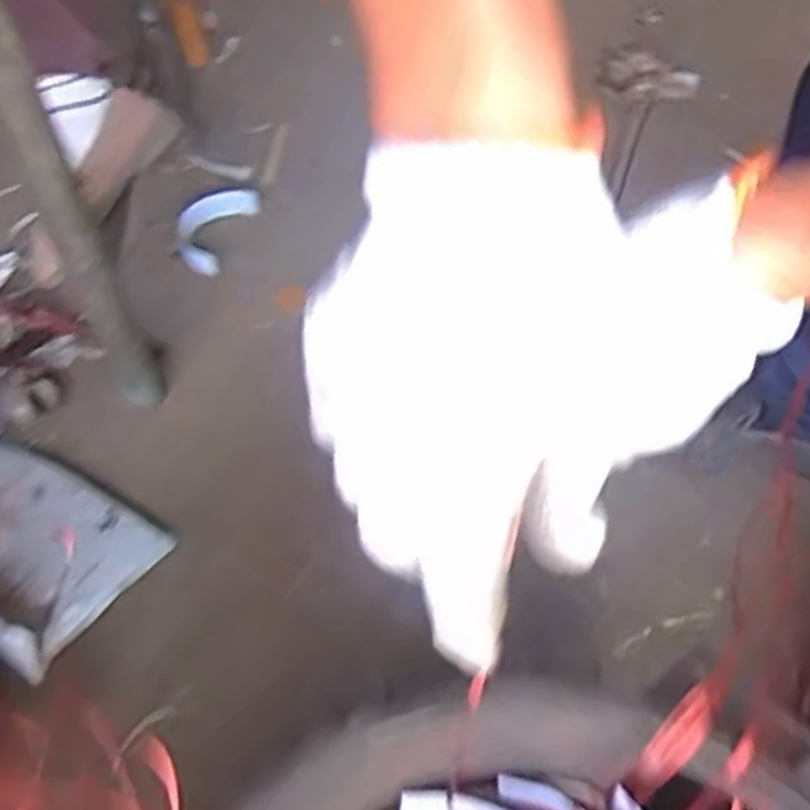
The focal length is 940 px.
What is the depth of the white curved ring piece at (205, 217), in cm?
126.0
